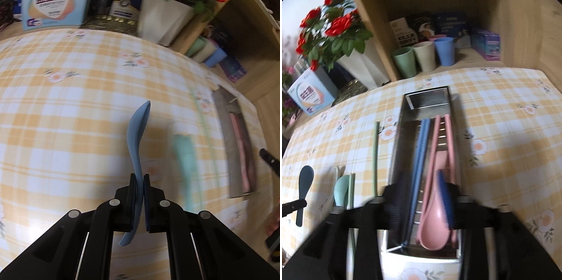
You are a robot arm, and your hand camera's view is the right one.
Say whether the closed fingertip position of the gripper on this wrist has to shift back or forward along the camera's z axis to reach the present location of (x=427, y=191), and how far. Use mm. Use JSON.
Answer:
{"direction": "forward", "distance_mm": 52}

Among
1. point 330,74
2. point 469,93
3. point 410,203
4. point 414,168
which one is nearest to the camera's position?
point 410,203

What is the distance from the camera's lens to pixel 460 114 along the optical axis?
0.254 metres

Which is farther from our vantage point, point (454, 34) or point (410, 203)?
point (454, 34)

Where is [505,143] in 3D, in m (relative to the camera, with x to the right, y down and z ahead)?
(0.142, 0.005, 0.194)

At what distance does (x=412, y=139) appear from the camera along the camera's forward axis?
246 mm

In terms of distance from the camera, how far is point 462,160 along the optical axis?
0.653 ft

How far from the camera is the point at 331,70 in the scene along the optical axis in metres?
0.497

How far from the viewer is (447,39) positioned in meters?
0.370

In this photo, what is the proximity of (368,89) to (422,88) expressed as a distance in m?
0.262

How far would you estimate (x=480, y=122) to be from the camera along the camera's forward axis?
9.04 inches

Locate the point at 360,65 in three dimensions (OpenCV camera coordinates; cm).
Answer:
(-19.5, -24.0, 34.8)

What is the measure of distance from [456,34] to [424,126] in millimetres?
537

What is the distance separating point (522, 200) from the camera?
13.6 centimetres

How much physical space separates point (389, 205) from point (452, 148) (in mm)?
147

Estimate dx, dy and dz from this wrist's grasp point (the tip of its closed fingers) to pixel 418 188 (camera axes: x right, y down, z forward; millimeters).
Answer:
(-4, 32, 60)

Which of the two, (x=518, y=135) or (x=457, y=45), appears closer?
(x=518, y=135)

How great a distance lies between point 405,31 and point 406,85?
281 millimetres

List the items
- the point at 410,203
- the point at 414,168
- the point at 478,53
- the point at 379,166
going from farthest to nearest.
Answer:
the point at 478,53 → the point at 379,166 → the point at 414,168 → the point at 410,203

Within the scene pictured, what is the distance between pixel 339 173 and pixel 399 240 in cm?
18.8

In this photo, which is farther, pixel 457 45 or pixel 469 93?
pixel 457 45

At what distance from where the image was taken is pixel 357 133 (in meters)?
0.300

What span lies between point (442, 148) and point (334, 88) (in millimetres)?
637

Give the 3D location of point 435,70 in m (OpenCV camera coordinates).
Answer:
(0.047, -0.246, 0.426)

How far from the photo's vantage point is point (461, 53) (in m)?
0.480

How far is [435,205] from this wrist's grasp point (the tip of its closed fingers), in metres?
0.055

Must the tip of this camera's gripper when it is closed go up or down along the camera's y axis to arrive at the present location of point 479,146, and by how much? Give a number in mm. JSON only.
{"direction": "up", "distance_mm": 29}
